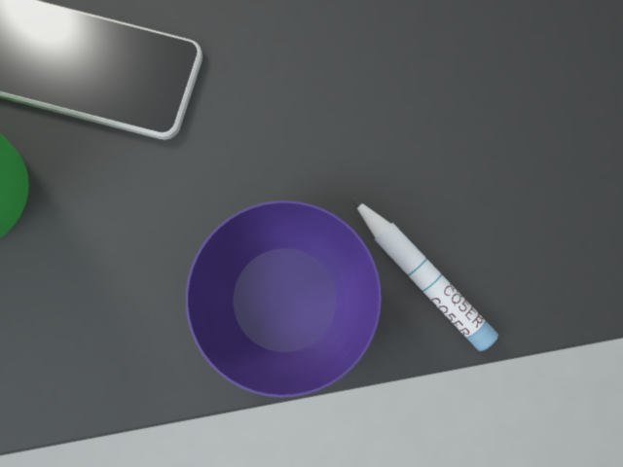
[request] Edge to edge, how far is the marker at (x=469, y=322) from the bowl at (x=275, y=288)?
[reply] Roughly 25 mm
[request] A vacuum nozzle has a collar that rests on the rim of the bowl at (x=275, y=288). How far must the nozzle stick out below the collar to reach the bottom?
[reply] Roughly 42 mm
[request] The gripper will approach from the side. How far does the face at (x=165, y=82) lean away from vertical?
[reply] Roughly 90 deg
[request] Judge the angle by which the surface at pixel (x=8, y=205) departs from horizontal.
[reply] Roughly 83 deg
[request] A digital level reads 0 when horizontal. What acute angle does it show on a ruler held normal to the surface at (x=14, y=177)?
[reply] Roughly 7 deg
